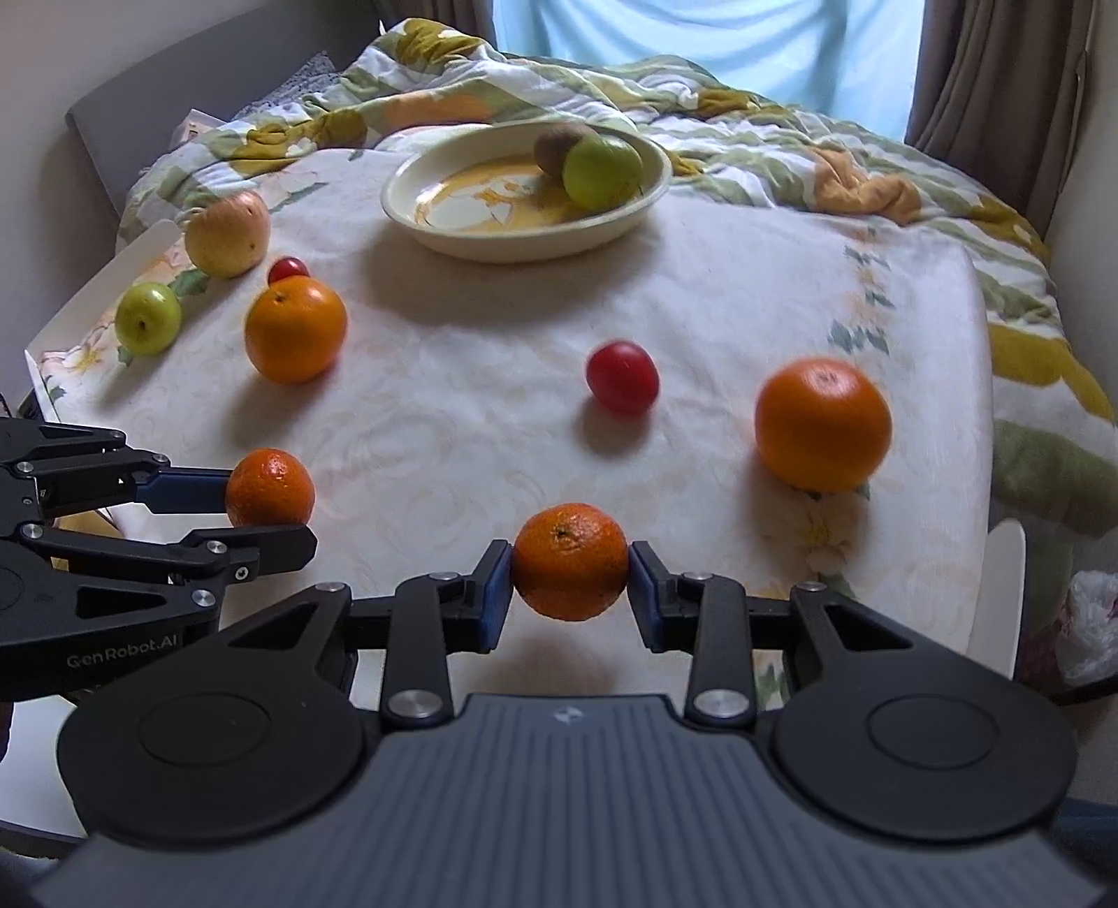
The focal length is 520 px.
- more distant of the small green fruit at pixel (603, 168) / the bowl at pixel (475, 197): bowl
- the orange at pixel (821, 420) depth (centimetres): 17.3
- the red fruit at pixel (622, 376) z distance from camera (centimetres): 21.5
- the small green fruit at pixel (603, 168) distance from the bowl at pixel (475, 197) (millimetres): 107
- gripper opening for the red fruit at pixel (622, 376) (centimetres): 2.9
